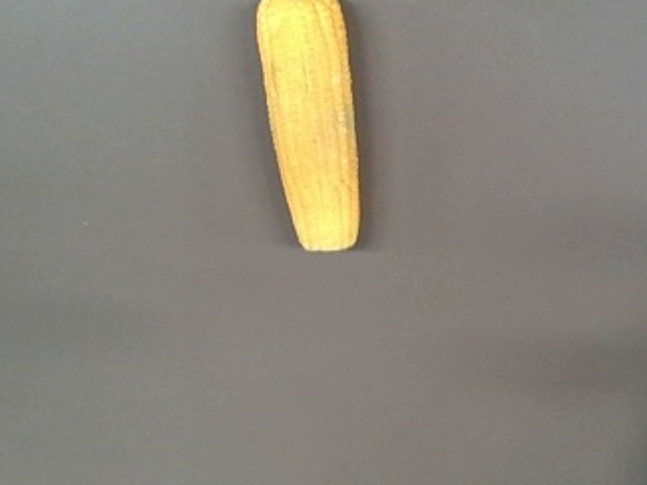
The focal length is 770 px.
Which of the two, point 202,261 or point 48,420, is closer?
point 202,261

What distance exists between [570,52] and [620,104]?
0.149ft

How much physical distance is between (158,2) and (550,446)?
392 millimetres

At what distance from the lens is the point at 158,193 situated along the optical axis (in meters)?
0.51

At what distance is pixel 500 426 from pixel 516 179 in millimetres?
175

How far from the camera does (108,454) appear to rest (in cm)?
56.2

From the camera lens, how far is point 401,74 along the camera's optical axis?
0.48 meters

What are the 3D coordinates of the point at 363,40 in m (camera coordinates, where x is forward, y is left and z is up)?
(0.473, -0.025, 0.123)

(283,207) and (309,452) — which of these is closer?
(283,207)

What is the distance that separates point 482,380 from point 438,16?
242 millimetres

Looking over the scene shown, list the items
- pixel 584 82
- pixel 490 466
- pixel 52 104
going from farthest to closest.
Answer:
pixel 490 466
pixel 52 104
pixel 584 82

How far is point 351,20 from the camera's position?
1.543 ft

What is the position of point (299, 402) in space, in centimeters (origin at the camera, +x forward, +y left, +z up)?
(53.8, 1.6, -11.2)

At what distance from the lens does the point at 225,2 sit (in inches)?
18.69

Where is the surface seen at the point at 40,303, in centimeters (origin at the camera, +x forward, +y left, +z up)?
(53.6, 18.9, -4.1)

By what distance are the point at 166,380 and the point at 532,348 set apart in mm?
253

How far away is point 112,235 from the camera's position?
1.703ft

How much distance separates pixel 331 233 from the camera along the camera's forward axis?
47.1 centimetres

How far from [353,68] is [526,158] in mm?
122

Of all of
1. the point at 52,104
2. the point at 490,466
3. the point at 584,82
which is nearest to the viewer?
the point at 584,82

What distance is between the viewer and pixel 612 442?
20.65 inches

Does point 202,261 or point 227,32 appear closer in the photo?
point 227,32

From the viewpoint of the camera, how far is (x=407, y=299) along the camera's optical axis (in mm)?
512
